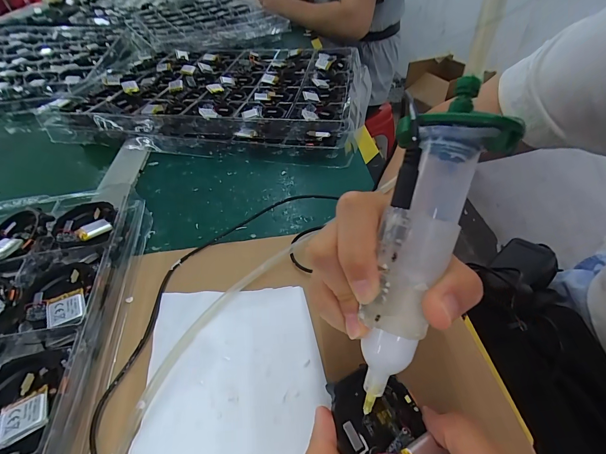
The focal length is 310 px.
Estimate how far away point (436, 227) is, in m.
0.128
